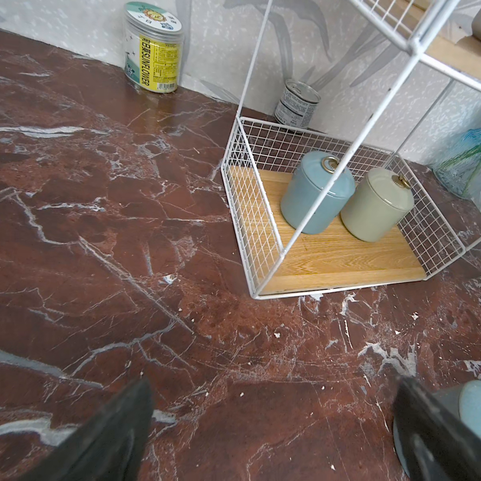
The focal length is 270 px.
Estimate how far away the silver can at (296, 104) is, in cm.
51.0
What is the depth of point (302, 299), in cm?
32.3
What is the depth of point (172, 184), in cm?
34.3
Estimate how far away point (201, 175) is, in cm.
37.2
